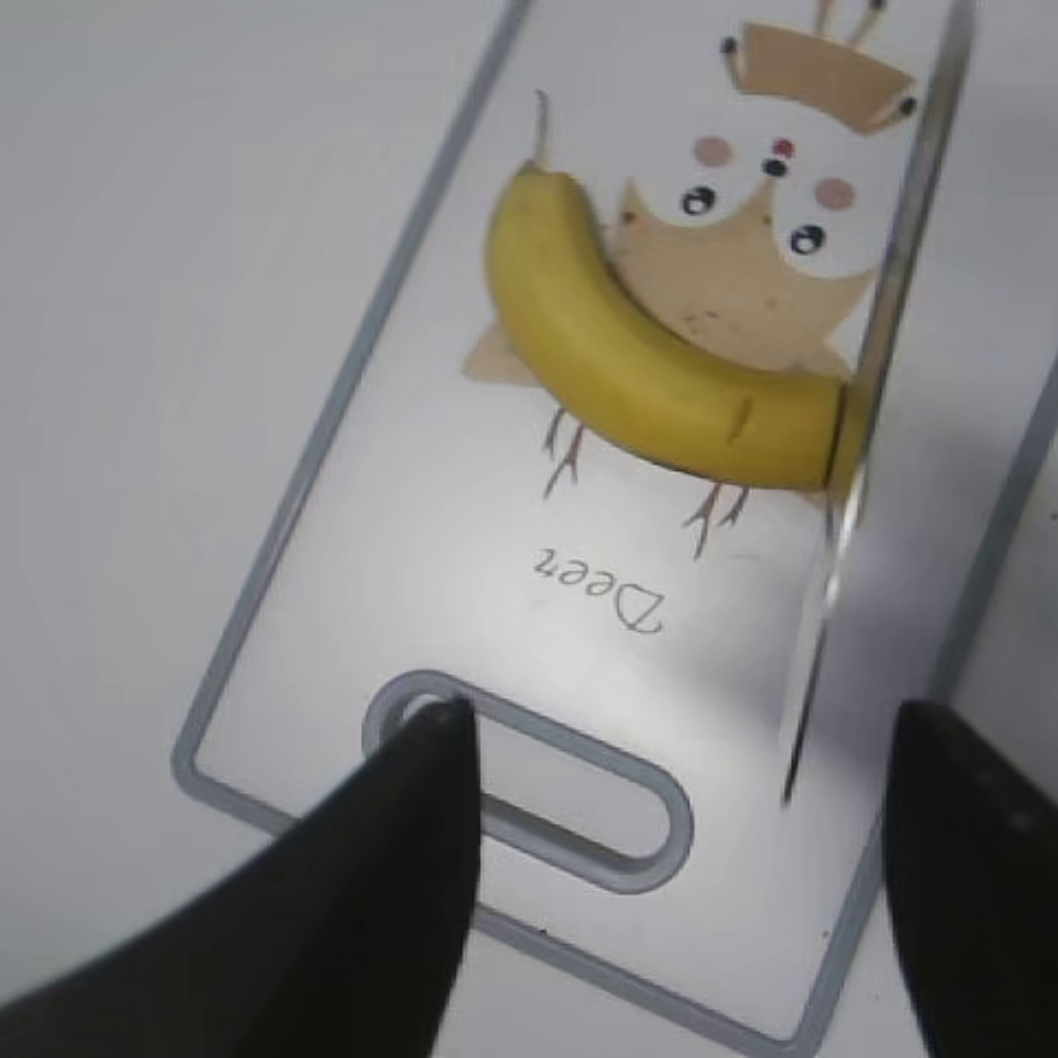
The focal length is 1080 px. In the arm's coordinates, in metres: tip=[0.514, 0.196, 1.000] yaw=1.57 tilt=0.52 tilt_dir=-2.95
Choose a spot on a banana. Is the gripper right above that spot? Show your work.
Banana: pixel (695, 413)
Going straight down, the gripper lands at: (742, 706)
Gap right in the image: about -0.013 m
Gap up in the image: about 0.086 m
Image right, in the arm's axes = (cos(yaw), sin(yaw)) = (cos(1.57), sin(1.57)) = (0.001, 1.000)
Image up, in the arm's axes = (-sin(yaw), cos(yaw)) = (-1.000, 0.001)
Move = gap right * image right + gap up * image up = -0.013 * (0.001, 1.000) + 0.086 * (-1.000, 0.001) = (-0.086, -0.013) m
Goal = tip + move = (0.514, 0.196) + (-0.086, -0.013) = (0.428, 0.183) m
Distance to move = sqrt((-0.086)^2 + (-0.013)^2) = 0.087 m
Lined up (within 0.02 m)? 0.087 >= 0.02, so no
